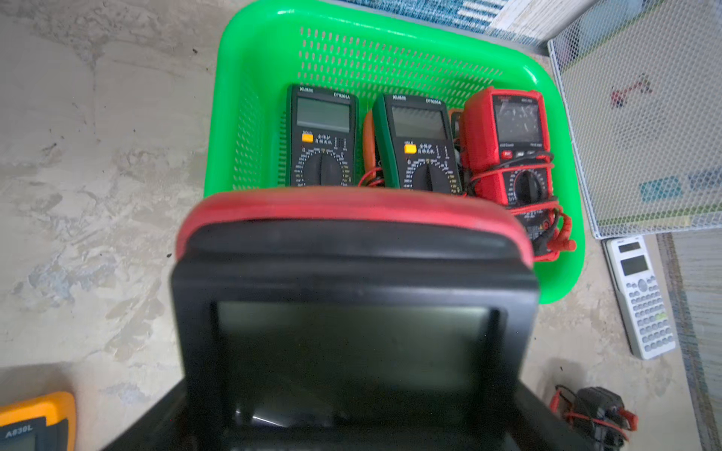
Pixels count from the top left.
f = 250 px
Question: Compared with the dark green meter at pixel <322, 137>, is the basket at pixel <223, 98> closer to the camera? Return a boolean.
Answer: true

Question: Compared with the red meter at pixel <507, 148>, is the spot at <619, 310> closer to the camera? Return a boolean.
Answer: false

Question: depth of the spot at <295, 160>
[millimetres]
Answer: From the lens, the spot at <295, 160> is about 267 millimetres away.

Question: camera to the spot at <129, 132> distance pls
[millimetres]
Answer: The z-distance from the camera to the spot at <129, 132> is 265 millimetres.

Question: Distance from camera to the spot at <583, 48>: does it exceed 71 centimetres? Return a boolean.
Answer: false

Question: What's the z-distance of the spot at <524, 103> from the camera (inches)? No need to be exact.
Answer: The distance between the lens and the spot at <524, 103> is 10 inches.

